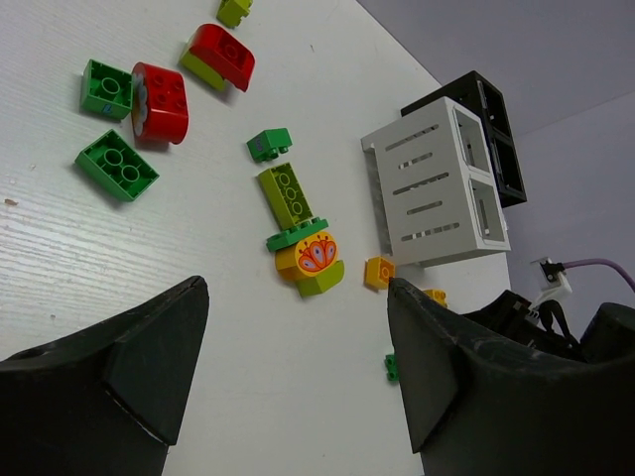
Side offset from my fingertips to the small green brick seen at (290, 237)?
Probably 0.6 inches left.

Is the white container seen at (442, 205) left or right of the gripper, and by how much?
I'd say 6.3 inches right.

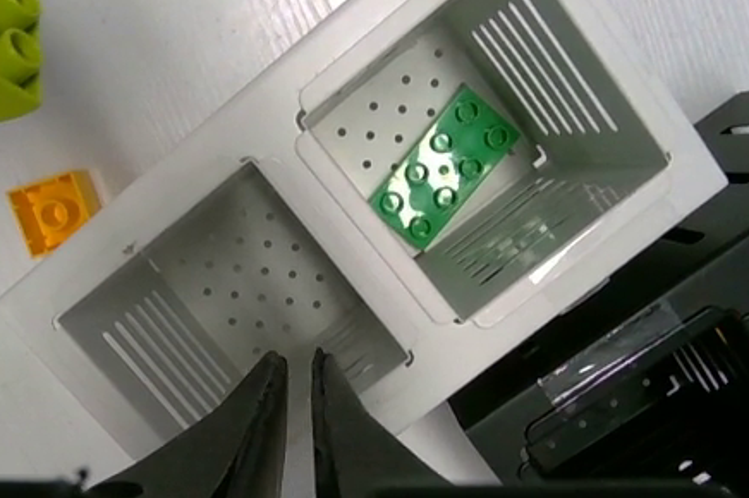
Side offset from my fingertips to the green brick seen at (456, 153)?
Probably 2.3 inches right.

